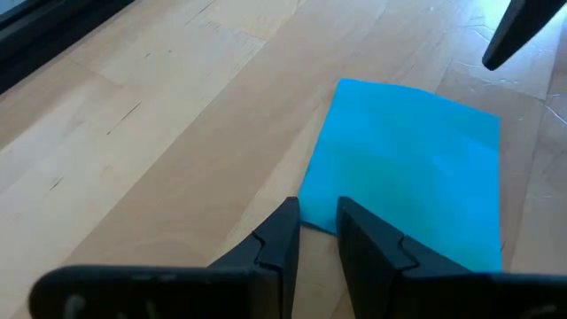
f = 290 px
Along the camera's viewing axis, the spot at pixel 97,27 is 6.2 inches out.
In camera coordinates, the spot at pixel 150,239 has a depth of 3.6 inches.
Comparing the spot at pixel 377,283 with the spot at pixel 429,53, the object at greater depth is the spot at pixel 429,53.
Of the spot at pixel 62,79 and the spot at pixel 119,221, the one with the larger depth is the spot at pixel 62,79.
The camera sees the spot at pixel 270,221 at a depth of 3.2 inches.
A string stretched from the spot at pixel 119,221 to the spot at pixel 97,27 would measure 4.9 inches.
